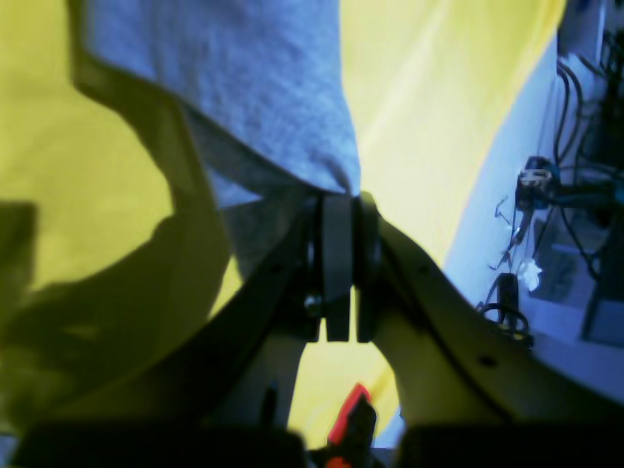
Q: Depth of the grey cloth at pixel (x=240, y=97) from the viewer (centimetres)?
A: 12.8 cm.
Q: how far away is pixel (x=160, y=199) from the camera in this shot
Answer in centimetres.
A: 16.6 cm.
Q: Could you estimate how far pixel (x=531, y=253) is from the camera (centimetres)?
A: 82.0 cm.
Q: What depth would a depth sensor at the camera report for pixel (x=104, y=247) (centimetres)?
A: 15.4 cm.
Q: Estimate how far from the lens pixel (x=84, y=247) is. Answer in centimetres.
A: 14.9 cm.
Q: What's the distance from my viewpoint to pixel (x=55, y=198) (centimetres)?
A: 13.9 cm.
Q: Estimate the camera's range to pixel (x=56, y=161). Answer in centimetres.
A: 13.7 cm.
